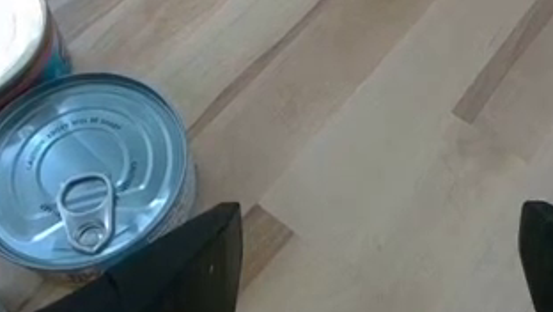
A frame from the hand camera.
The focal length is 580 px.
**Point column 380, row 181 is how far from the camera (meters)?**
0.263 meters

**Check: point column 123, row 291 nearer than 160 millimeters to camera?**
yes

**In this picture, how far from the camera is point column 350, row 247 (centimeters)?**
25.0 centimeters

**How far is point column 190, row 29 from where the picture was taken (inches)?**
12.0 inches

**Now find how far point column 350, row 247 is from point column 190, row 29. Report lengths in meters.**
0.142 meters

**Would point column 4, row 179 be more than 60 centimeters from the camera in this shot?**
no

